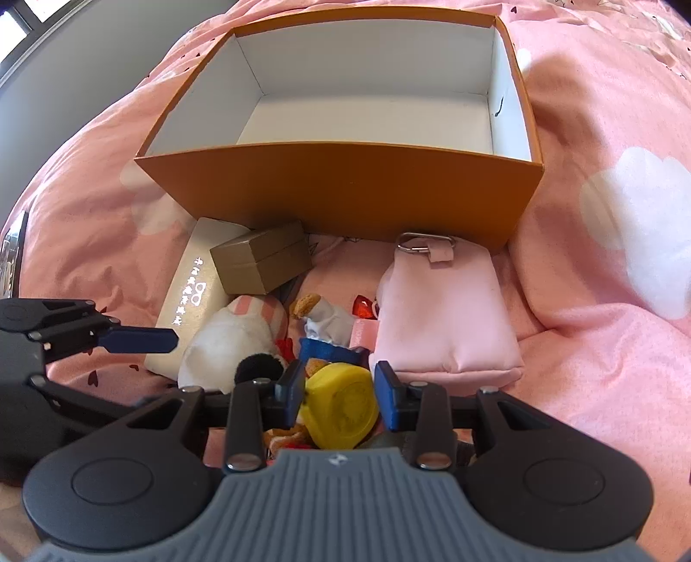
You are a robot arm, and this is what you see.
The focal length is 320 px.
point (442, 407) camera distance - 81 millimetres
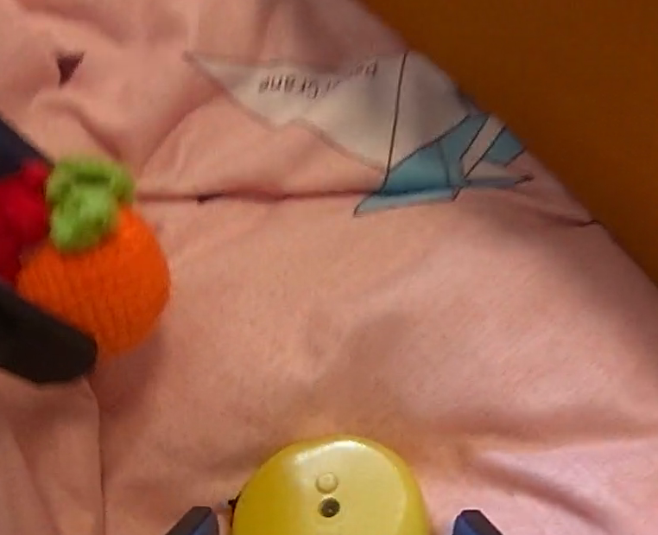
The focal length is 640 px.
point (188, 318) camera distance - 191 millimetres
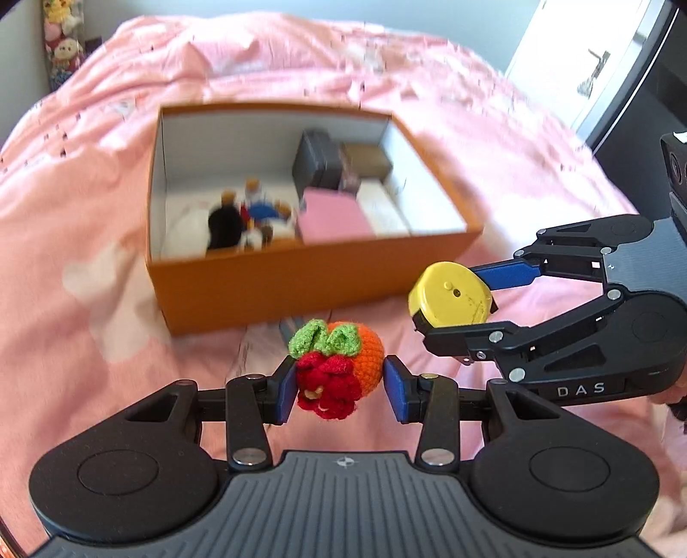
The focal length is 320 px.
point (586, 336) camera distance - 114 millimetres
